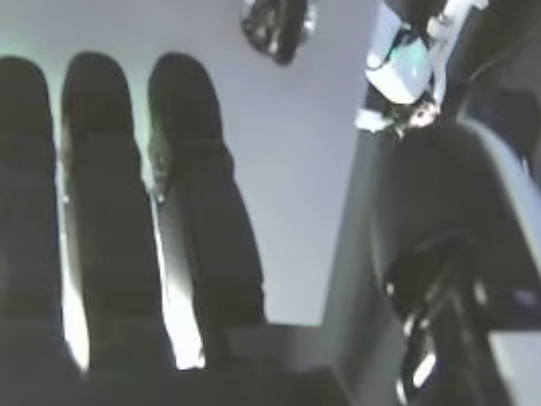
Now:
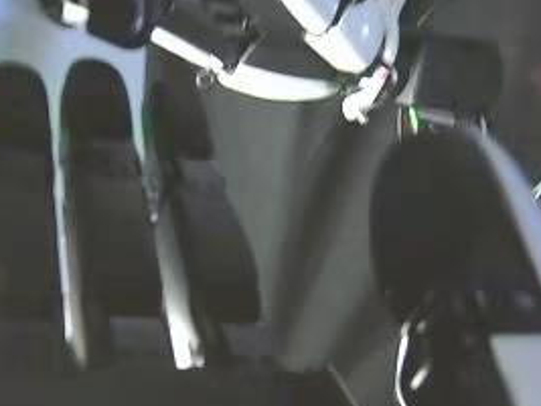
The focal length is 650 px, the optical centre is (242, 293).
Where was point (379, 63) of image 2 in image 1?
[428, 100]
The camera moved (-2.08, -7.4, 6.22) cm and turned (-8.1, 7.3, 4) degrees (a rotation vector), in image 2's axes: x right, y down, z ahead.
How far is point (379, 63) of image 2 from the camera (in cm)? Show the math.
Match in image 1: (428, 100)
Lens distortion: small
Corrected for the turn = (428, 100) rotated by (8.1, -7.3, -4) degrees = (331, -8)
Disparity in y = -8 − 63 = -71 px
Pixels from centre = -8 − 293 = -301 px
Depth = (focal length × move down − pixels from centre × move ahead) / disparity = (650 × (-7.4) − (-301) × 6.22) / (-71) = (-4810 − (-1872.22)) / (-71) = -2937.78 / (-71) = 41.4 cm
